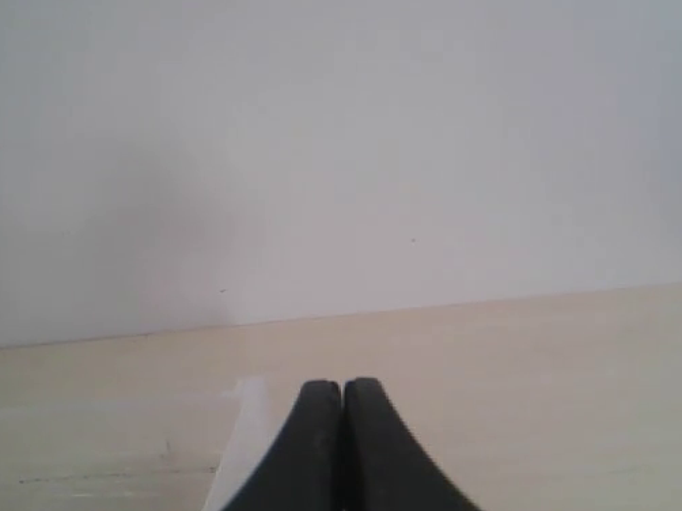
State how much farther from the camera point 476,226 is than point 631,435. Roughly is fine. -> About 0.19m.
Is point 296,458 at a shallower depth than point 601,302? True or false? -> true
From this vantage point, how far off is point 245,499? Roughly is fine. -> 0.08m or so.
